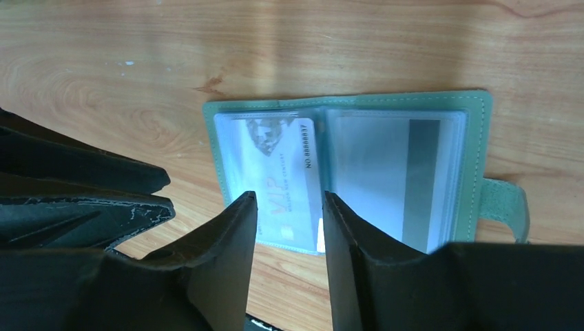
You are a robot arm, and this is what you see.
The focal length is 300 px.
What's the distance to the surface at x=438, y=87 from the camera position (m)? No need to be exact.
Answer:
0.13
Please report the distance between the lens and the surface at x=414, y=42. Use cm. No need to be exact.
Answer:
13
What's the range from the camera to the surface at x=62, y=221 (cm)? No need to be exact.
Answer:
13
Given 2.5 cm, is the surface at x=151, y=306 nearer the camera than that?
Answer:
No
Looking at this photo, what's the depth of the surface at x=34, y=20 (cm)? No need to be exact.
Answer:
24
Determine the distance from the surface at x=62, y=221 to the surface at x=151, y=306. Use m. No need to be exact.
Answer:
0.11
